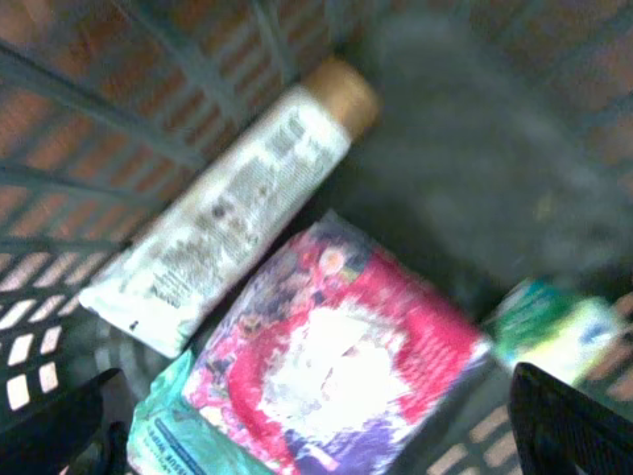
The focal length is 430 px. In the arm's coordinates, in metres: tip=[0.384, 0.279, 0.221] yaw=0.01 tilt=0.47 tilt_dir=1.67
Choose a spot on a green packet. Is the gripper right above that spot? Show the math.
Green packet: pixel (180, 446)
Spot straight below the gripper: (332, 304)
Gap right in the picture ~ -0.091 m
Gap up in the picture ~ -0.090 m
Picture right, in the arm's axes = (cos(yaw), sin(yaw)) = (cos(0.01), sin(0.01)) = (1.000, 0.010)
Picture up, in the arm's axes = (-sin(yaw), cos(yaw)) = (-0.010, 1.000)
Move = gap right * picture right + gap up * picture up = -0.091 * (1.000, 0.010) + (-0.090) * (-0.010, 1.000) = (-0.090, -0.091) m
New position = tip + move = (0.384, 0.279) + (-0.090, -0.091) = (0.294, 0.188) m
Length of the move = sqrt((-0.090)**2 + (-0.091)**2) = 0.128 m
Lined up (within 0.02 m)? 0.128 >= 0.02, so no
